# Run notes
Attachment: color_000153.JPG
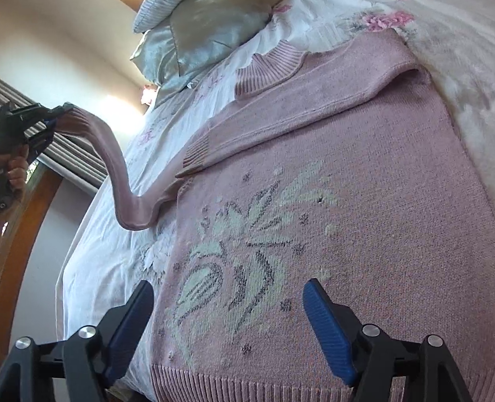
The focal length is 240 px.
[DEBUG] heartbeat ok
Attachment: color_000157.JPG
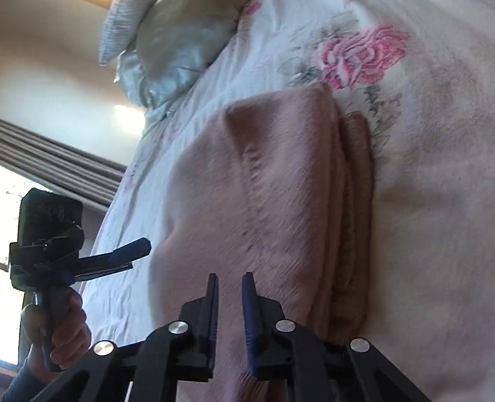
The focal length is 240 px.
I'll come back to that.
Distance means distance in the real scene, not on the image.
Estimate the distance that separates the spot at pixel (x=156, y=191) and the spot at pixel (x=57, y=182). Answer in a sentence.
The actual distance between the spot at pixel (x=156, y=191) and the spot at pixel (x=57, y=182) is close to 1.172 m.
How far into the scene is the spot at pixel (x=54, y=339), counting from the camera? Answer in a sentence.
The spot at pixel (x=54, y=339) appears at a camera distance of 0.156 m.
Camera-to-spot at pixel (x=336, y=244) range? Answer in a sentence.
Seen from the camera, the spot at pixel (x=336, y=244) lies at a depth of 0.142 m.
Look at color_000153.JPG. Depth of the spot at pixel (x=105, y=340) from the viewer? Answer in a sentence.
The image puts the spot at pixel (x=105, y=340) at a depth of 0.064 m.
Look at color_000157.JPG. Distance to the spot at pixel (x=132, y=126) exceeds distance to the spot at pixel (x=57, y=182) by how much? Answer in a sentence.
Seen from the camera, the spot at pixel (x=132, y=126) lies further off than the spot at pixel (x=57, y=182) by about 0.602 m.
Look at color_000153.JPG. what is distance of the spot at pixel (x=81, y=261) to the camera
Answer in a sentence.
The camera is separated from the spot at pixel (x=81, y=261) by 0.580 m.
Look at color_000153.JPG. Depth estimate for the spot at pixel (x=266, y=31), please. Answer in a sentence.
Relative to the camera, the spot at pixel (x=266, y=31) sits at a depth of 0.681 m.
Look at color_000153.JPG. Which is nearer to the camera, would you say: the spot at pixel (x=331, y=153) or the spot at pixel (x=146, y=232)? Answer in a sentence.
In the depth comparison of the spot at pixel (x=331, y=153) and the spot at pixel (x=146, y=232), the closer one is the spot at pixel (x=331, y=153).
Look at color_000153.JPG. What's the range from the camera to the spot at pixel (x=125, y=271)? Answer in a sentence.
The distance between the lens and the spot at pixel (x=125, y=271) is 0.429 m.
